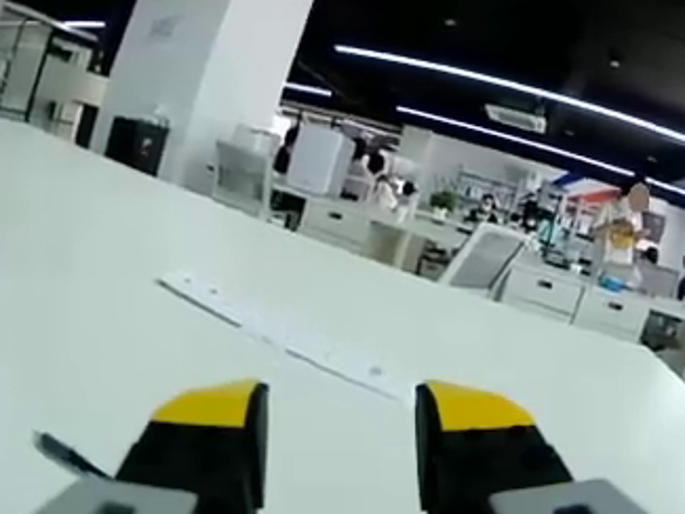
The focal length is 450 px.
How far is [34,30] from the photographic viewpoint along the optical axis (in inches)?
196.54

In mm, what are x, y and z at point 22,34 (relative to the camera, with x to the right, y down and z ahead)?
(-4926, -3176, 4837)

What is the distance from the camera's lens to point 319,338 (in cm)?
47.1

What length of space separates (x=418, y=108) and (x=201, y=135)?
266.4 cm

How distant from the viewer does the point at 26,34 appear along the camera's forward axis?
4896 mm

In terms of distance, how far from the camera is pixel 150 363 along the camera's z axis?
12.23 inches

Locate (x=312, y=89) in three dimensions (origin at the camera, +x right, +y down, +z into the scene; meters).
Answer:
(-0.344, -1.946, 4.933)

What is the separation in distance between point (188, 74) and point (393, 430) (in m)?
3.041

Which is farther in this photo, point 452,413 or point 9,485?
point 9,485

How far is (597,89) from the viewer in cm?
387.3

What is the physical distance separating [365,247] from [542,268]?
996 millimetres

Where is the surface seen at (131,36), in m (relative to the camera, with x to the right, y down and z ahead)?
(-1.726, -1.732, 2.994)

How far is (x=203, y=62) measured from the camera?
2752 millimetres

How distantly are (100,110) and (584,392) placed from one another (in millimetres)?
3743

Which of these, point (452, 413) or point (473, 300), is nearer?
point (452, 413)

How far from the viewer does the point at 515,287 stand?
218.5cm

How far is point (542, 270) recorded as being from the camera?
216.2cm

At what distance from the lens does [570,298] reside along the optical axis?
2.088 meters

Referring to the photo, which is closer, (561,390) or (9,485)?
(9,485)

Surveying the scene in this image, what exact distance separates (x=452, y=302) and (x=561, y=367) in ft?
0.929

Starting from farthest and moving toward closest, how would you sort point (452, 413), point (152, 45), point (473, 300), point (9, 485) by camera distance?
point (152, 45) → point (473, 300) → point (9, 485) → point (452, 413)

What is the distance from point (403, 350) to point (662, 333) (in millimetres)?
3170

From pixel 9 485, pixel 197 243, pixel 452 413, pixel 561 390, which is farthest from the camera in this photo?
pixel 197 243
